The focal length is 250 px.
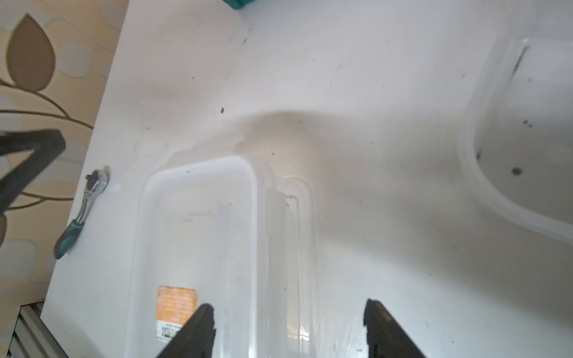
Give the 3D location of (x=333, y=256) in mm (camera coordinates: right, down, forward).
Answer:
(37, 56, 192)

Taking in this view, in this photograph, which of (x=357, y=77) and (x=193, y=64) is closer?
(x=357, y=77)

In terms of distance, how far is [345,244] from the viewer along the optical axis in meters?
0.19

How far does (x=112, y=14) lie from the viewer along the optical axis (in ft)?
1.63

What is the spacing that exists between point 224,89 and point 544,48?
0.27 meters

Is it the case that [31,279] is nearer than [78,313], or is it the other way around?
[78,313]

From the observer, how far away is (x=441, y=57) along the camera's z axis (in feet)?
0.59

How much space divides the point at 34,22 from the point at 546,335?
709 millimetres

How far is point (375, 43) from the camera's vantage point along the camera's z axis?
20.8cm

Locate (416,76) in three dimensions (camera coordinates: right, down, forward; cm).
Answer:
(9.8, -7.3, 18.7)

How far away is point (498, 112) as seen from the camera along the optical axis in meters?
0.16

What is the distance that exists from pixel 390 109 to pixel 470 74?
0.05 m

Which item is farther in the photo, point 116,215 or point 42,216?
point 42,216

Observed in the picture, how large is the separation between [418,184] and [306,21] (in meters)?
0.18

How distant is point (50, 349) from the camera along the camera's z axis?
36.8 cm

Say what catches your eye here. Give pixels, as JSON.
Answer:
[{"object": "labelled lunch box", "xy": [194, 229]}, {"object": "flat clear lid", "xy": [299, 237]}]

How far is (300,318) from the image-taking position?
0.20 m

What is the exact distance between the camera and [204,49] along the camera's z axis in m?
0.32
